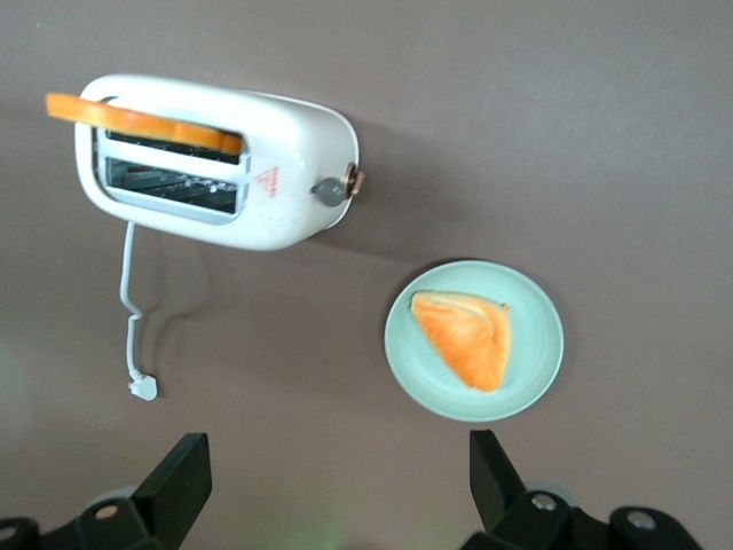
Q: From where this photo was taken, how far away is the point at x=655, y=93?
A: 420 mm
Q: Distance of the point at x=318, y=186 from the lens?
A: 364 mm
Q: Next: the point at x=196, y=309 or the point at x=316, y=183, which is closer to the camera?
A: the point at x=316, y=183
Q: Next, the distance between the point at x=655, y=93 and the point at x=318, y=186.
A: 337 mm
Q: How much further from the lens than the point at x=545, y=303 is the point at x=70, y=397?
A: 220 mm
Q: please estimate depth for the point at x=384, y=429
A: 591 mm
